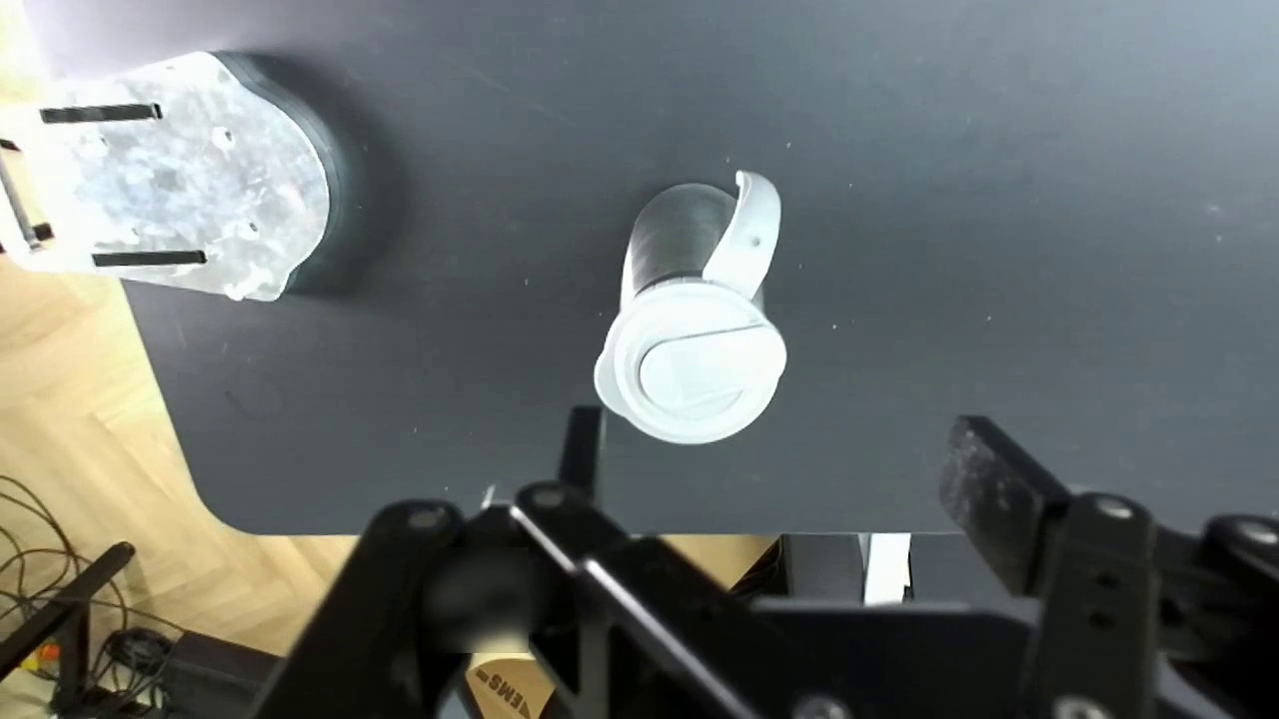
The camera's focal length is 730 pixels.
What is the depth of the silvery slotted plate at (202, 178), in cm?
56.9
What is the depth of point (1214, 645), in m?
0.11
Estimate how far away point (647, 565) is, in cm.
9.4
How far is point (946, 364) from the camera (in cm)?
60.7
